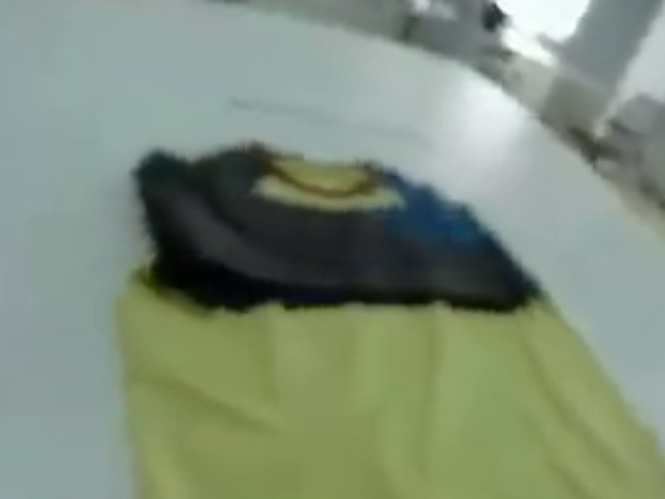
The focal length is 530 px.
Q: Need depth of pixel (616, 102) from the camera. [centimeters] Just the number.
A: 377.1
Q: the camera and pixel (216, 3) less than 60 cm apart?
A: no
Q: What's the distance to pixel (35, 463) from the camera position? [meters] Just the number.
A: 0.189
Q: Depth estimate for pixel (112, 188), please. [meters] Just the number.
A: 0.369
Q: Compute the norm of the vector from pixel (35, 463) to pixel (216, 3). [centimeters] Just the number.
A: 102.0
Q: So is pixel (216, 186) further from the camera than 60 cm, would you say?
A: no
